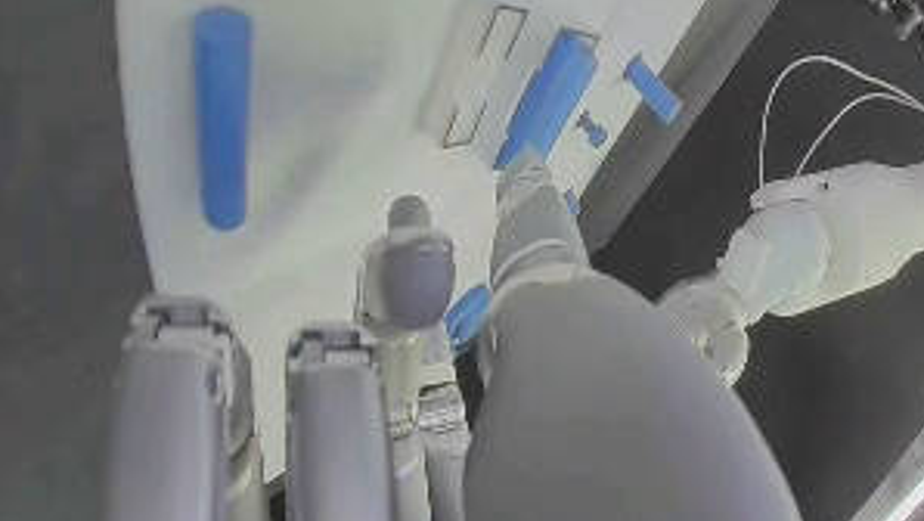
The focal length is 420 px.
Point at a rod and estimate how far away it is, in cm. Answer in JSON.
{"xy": [224, 113], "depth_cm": 8.3}
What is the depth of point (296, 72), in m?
0.108
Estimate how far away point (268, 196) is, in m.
0.131
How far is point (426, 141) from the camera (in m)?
0.180
